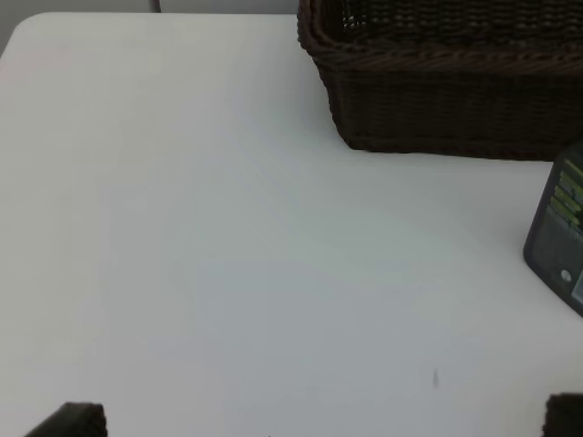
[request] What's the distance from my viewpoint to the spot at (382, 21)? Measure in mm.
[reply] 666
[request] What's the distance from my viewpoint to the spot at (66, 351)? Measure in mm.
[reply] 435
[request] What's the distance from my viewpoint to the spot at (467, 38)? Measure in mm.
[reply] 662
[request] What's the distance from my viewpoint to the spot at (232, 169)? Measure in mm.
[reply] 545
